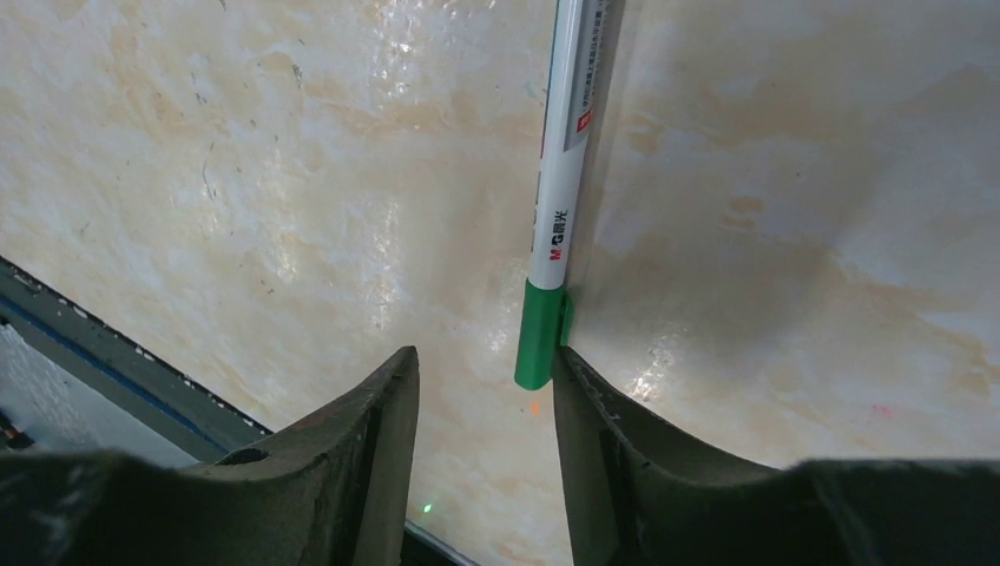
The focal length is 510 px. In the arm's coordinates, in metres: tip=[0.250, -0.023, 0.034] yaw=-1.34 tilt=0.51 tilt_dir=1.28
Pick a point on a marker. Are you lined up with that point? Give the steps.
Marker: pixel (543, 339)
Where the gripper would land: (519, 312)
Error right in the image ≈ 0.013 m
Error up in the image ≈ 0.001 m
Image right, in the arm's axes = (cos(yaw), sin(yaw)) = (cos(-1.34), sin(-1.34)) = (0.229, -0.973)
Image up, in the arm's axes = (-sin(yaw), cos(yaw)) = (0.973, 0.229)
Move = error right × image right + error up × image up = 0.013 × (0.229, -0.973) + 0.001 × (0.973, 0.229) = (0.004, -0.012) m
Target = tip + move = (0.250, -0.023) + (0.004, -0.012) = (0.254, -0.035) m
Distance to move = √(0.004² + (-0.012)²) = 0.013 m
Lined up (within 0.02 m)? 0.013 < 0.02, so yes
